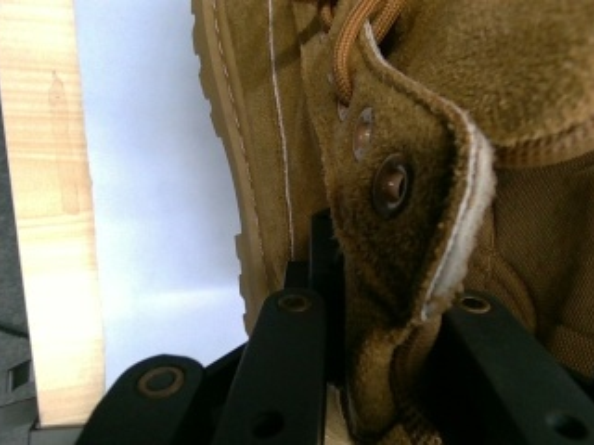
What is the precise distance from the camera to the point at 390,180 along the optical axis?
0.066 meters

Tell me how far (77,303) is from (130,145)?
0.370ft

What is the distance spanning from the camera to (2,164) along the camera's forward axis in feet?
2.610

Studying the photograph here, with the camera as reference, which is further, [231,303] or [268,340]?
[231,303]

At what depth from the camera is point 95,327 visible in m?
0.282

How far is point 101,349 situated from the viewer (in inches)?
11.20

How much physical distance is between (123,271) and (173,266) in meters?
0.031

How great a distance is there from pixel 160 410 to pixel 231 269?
0.234 meters

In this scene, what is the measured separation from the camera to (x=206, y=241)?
0.281 metres

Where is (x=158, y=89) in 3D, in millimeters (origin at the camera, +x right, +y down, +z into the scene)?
(-87, -84, 261)

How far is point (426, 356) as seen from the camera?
6.8 cm

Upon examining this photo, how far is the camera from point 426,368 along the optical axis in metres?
0.069

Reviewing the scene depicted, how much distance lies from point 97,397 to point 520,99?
32.2 centimetres

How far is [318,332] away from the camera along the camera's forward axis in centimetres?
6.6

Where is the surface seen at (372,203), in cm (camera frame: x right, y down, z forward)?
(1.3, -0.3, 6.9)

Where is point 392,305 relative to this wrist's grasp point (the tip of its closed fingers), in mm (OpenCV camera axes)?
(-2, 6, -48)

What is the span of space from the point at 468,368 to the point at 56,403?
31.5 centimetres

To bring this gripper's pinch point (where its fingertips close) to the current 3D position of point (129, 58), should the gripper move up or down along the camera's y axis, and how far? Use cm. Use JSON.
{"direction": "up", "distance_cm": 10.9}

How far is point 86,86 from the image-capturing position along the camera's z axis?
252 mm

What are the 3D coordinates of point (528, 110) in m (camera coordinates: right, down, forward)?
(0.034, -0.016, 0.057)

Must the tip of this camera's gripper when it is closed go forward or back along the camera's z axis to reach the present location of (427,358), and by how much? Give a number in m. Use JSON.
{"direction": "back", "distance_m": 0.044}

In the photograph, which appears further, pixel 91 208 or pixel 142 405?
pixel 91 208

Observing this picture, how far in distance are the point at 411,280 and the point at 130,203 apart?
9.51 inches

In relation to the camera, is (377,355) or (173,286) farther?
(173,286)

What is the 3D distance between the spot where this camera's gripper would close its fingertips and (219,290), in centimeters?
19.3
